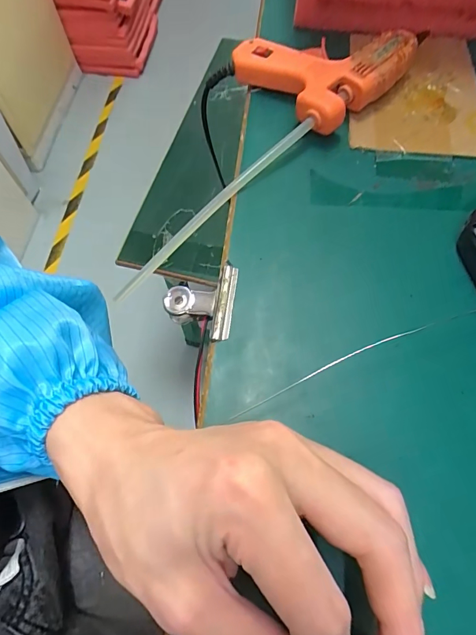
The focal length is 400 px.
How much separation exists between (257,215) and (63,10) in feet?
5.600

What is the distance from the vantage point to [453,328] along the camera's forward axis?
241 mm

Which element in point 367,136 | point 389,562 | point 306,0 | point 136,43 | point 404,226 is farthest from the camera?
point 136,43

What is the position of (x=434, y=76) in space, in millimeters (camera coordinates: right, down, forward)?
(163, -199, 332)

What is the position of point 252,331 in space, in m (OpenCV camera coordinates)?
(0.009, 0.008, 0.243)

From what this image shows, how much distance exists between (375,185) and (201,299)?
0.149 m

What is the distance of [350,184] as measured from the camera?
0.289 m

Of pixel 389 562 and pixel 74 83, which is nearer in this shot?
pixel 389 562

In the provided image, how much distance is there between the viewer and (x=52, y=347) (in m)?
0.197

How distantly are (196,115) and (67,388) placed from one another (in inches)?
26.90

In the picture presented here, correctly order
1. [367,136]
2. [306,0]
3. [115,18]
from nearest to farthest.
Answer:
[367,136]
[306,0]
[115,18]

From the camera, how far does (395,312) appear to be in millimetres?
243

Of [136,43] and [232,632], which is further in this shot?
[136,43]

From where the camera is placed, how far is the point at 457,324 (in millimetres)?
241

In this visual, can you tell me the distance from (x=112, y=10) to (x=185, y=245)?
52.62 inches

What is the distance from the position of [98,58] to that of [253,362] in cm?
172.7

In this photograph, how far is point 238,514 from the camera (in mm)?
123

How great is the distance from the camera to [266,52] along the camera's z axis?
323 mm

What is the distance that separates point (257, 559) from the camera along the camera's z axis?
4.78 inches

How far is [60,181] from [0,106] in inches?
10.00

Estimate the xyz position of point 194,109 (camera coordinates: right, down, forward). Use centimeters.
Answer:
(-8.4, -39.9, 77.0)

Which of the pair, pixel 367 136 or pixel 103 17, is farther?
pixel 103 17

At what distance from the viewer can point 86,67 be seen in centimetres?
153.5
